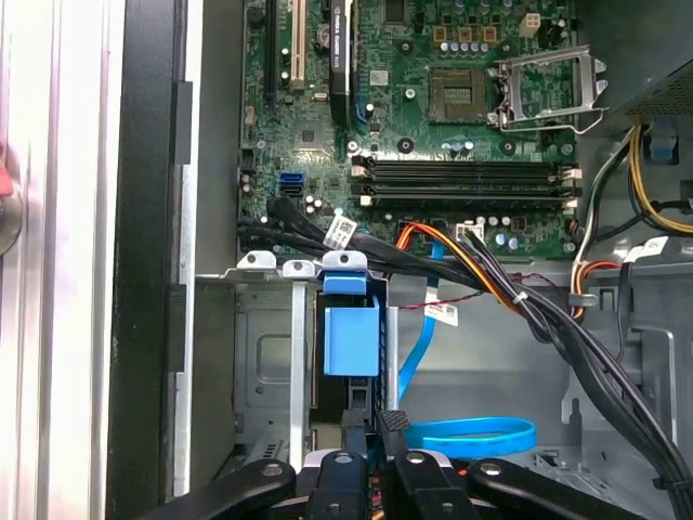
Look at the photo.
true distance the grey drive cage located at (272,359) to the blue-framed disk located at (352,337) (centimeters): 17.0
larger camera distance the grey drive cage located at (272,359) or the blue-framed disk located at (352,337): grey drive cage
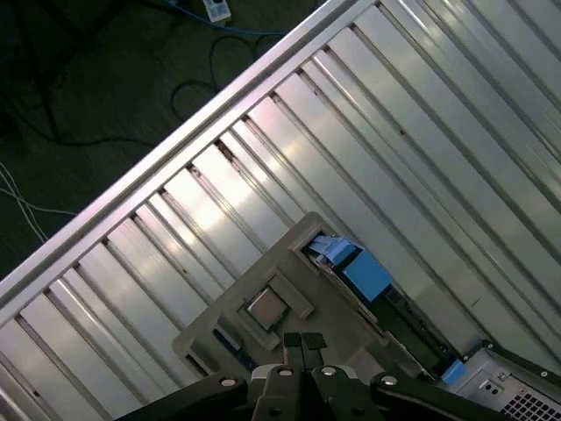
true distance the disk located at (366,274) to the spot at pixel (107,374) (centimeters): 30.7
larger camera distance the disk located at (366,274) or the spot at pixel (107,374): spot at pixel (107,374)
